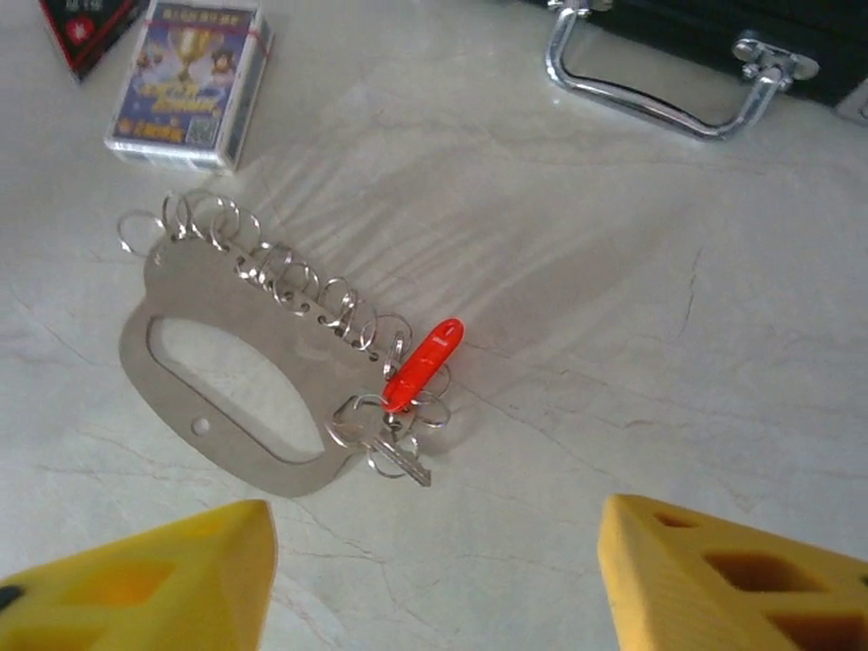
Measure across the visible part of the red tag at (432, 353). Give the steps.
Real size ≈ 4.8 cm
Edges: (385, 408), (460, 321)
Size in the image = sqrt((460 - 385)^2 + (408 - 321)^2) = 115 px
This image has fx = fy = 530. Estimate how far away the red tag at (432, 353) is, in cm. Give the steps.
Distance = focal length * real size / size in the image = 530 * 4.8 / 115 = 22.1 cm
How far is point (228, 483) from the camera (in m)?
0.231
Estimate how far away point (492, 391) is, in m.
0.235
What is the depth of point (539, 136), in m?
0.264
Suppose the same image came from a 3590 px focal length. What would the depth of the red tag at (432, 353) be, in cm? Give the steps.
Distance = focal length * real size / size in the image = 3590 * 4.8 / 115 = 149.8 cm
